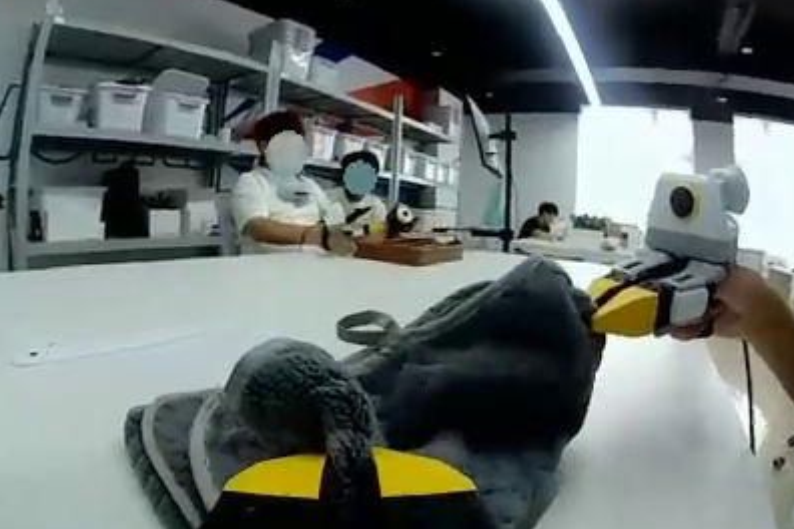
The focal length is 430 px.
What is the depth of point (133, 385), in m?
0.322
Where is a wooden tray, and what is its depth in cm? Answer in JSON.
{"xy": [418, 253], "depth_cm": 127.4}
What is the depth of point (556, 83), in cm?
528.7
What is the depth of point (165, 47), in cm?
207.5
